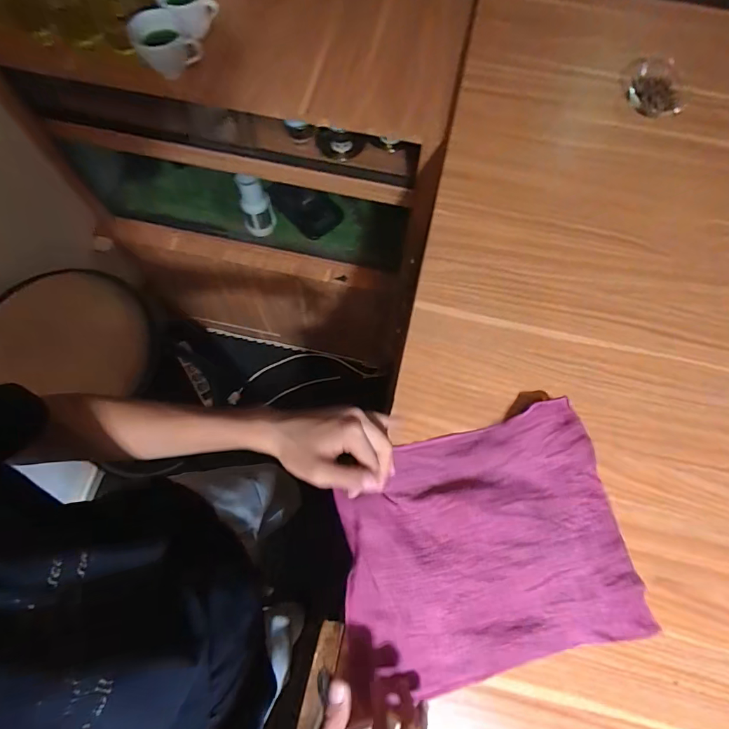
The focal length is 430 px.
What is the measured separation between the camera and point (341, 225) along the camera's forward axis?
1.230m

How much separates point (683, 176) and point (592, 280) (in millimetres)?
272

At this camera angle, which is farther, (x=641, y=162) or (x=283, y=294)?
(x=283, y=294)

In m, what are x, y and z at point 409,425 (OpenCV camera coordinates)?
(0.059, 0.082, 0.549)

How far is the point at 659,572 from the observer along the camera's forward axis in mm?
493

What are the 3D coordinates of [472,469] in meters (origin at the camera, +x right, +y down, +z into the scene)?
(0.135, 0.135, 0.528)

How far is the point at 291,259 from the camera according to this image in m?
1.212

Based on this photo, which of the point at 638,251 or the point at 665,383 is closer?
the point at 665,383

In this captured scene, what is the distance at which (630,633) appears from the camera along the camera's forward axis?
0.462 metres

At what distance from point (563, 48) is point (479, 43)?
0.488 feet

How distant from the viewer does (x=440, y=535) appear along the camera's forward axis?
487 mm

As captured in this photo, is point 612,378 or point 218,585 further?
point 612,378

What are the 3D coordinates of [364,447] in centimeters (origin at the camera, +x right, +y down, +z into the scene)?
(-0.1, 8.4, 41.0)

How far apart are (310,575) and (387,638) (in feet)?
3.438

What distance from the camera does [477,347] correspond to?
59.9 cm

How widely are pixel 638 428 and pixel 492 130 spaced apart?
527 millimetres

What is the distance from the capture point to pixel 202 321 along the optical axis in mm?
1643

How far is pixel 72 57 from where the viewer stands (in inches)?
33.43

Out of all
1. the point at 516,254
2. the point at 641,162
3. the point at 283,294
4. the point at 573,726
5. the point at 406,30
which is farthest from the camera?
the point at 283,294

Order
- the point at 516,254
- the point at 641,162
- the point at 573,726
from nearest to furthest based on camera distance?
the point at 573,726, the point at 516,254, the point at 641,162

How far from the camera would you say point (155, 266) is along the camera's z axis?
4.239 ft

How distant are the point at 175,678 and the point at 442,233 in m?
0.626

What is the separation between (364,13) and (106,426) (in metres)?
0.885
